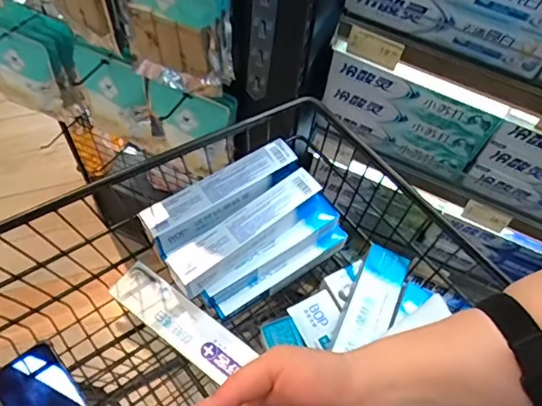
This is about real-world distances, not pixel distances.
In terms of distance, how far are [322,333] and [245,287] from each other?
0.354 feet

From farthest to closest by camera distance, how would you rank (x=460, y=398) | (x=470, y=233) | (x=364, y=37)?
(x=470, y=233)
(x=364, y=37)
(x=460, y=398)

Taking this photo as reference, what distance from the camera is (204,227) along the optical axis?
1.983 feet

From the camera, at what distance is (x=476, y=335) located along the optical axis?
0.316 meters

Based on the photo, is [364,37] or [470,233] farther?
[470,233]

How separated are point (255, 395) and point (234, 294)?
1.009 feet

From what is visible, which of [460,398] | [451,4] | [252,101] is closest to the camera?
[460,398]

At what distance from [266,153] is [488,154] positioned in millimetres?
323

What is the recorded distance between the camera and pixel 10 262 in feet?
2.811

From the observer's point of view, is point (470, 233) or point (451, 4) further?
point (470, 233)

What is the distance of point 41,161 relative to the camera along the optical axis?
164.8 centimetres

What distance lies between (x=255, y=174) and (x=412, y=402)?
13.59 inches

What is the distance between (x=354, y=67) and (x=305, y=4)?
13.2 centimetres

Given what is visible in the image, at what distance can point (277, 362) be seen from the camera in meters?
0.315

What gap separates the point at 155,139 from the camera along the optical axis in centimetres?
84.0

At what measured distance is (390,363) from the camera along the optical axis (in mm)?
317

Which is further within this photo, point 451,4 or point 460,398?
point 451,4

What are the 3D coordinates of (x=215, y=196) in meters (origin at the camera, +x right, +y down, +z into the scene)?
(-0.064, -0.007, 0.579)

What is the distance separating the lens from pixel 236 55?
0.675 m

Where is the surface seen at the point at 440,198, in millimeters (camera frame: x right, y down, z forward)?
(267, -6, 795)

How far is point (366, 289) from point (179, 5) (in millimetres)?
374

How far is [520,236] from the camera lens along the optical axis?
0.784 metres

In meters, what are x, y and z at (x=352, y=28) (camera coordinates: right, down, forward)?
(0.097, -0.209, 0.605)
